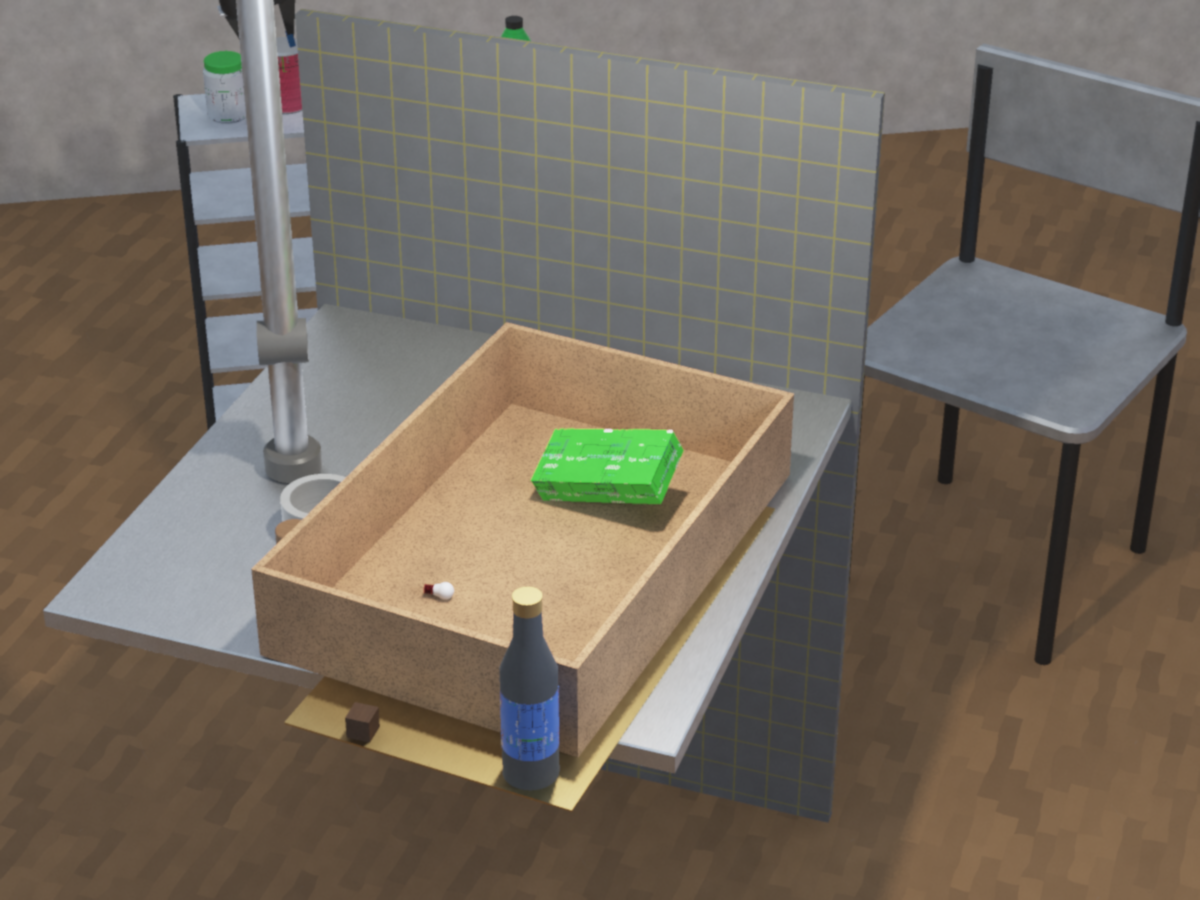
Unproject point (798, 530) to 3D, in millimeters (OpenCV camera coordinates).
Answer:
(275, 112, 3201)

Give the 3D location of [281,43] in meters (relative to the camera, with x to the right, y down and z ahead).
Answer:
(-0.526, -0.671, 3.811)

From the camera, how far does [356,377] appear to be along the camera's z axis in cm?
310.6

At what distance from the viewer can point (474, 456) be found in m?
2.934

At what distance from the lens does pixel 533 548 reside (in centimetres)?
276.7

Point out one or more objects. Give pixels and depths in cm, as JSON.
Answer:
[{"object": "cube", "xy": [362, 722], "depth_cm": 246.1}, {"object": "bulb", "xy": [439, 590], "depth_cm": 267.1}]

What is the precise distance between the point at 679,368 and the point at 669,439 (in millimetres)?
143

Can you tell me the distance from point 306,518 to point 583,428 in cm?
49.8

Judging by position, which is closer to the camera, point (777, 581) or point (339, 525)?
point (339, 525)

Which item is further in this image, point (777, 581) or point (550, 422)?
point (777, 581)

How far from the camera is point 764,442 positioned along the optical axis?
2.778 meters

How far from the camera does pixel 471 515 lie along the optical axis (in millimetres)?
2824

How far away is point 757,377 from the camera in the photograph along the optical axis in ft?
10.142

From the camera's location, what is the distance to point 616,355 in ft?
9.582

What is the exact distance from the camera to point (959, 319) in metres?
3.810

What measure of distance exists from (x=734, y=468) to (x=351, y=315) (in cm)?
77.4

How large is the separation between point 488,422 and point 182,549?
44.4 centimetres

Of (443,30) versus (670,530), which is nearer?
(670,530)
